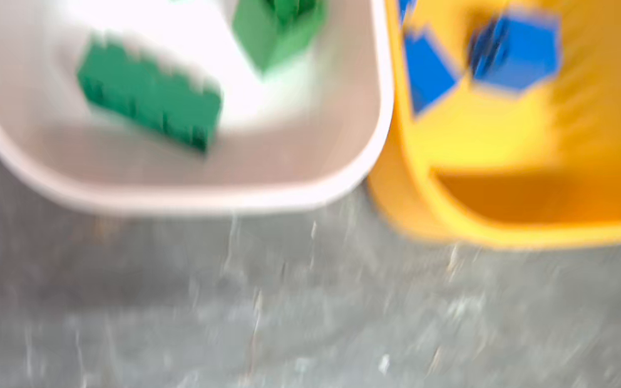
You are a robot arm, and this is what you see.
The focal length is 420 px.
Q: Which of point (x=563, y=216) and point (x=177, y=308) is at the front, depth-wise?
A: point (x=177, y=308)
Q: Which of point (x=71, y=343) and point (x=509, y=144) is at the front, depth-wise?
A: point (x=71, y=343)
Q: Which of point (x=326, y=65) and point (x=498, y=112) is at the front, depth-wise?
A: point (x=326, y=65)
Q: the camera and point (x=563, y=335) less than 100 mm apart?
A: no
